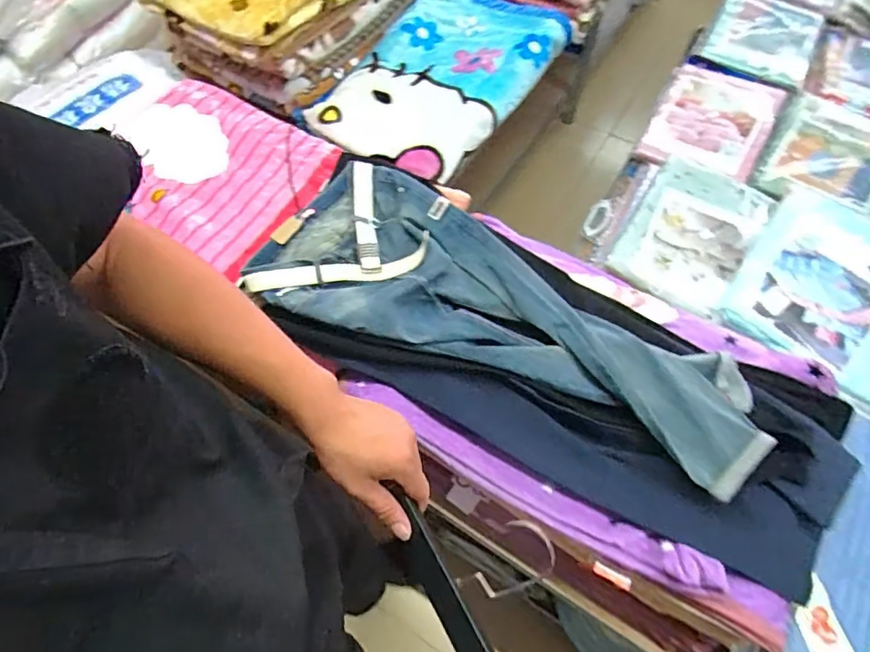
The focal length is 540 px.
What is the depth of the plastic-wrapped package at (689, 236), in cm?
110.6
